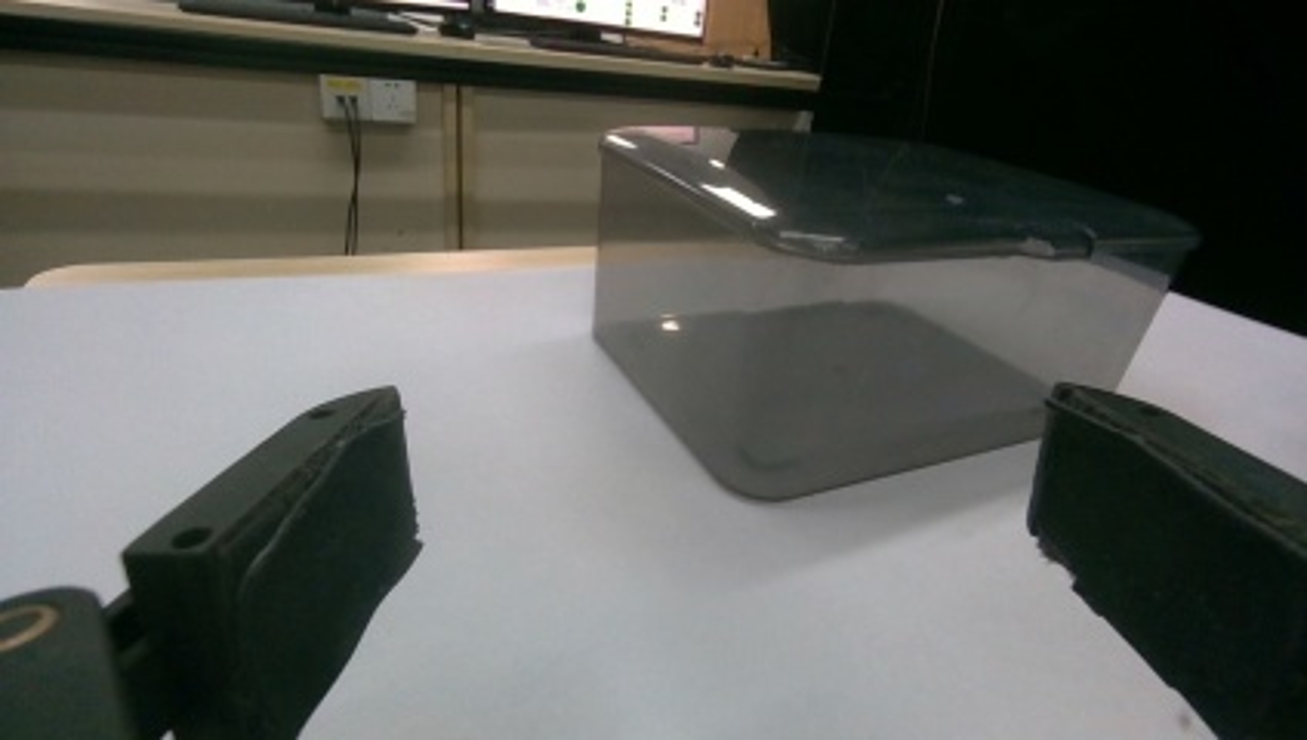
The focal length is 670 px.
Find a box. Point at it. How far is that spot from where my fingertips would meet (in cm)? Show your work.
Where the fingertips would meet: pixel (711, 415), depth ≈ 11.4 cm
Box: pixel (861, 309), depth ≈ 21.8 cm
Forward = object depth - fingertip depth = 21.8 - 11.4 = 10.4 cm
Right of the fingertips ≈ 5.8 cm
Down from the fingertips ≈ -2.7 cm
Straight-line distance = √(forward² + right² + down²) = √(10.4² + 5.8² + (-2.7)²) = 12.2 cm
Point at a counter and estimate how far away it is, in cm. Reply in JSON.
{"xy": [309, 356], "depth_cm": 30.6}
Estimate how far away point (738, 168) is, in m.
0.27
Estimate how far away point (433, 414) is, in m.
0.28
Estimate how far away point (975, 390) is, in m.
0.27
